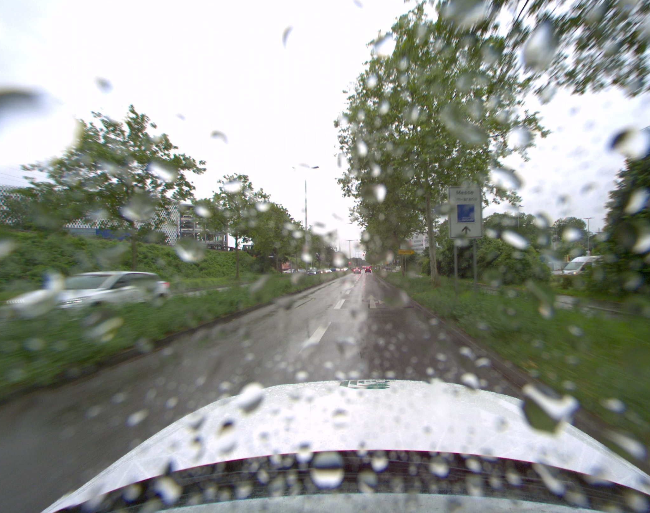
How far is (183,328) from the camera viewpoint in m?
7.32

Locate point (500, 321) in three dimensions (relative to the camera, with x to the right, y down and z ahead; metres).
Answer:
(3.20, 1.15, 5.18)

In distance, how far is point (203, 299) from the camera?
918cm

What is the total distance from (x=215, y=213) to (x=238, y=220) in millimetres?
2868

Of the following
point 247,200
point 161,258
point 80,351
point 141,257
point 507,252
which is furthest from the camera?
point 161,258

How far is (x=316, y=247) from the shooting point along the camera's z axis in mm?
77277

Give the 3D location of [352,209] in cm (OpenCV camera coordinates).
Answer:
(317, -498, 3299)

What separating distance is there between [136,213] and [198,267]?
3349 centimetres

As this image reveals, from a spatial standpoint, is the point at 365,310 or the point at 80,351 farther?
the point at 365,310

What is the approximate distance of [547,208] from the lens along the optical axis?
8.52m

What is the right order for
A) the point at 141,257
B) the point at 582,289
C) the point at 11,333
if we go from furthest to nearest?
the point at 141,257, the point at 582,289, the point at 11,333

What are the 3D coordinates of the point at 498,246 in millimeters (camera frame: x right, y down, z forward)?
(14541, -827, 23992)

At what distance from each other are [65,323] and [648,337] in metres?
8.83

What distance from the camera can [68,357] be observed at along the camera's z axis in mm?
4800

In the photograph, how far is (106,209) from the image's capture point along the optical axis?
796 inches

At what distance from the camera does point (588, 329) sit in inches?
189

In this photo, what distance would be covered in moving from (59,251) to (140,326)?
35.5 meters

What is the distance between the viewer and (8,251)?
97.7 ft

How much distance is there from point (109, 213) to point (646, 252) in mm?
26234

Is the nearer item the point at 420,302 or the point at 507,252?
the point at 420,302

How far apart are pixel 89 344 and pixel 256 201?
27.6 m

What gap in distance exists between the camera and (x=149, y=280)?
11.7 m
